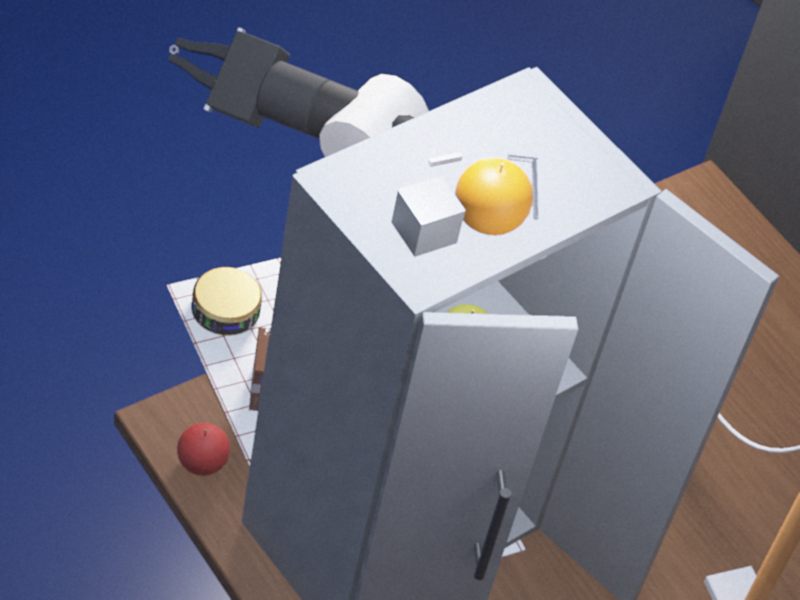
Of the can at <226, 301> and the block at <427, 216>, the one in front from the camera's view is the block.
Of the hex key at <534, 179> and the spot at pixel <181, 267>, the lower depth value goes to the hex key at <534, 179>.
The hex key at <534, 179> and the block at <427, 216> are 0.5 ft apart.
